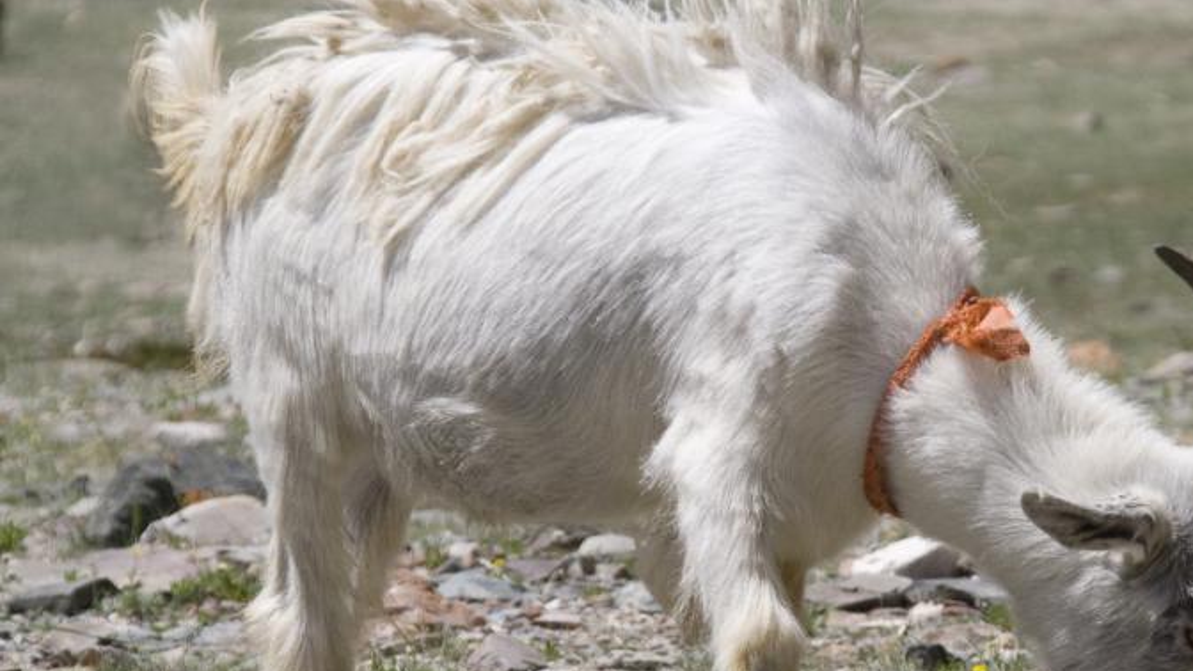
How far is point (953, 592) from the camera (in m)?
18.484
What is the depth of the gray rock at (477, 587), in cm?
1914.1
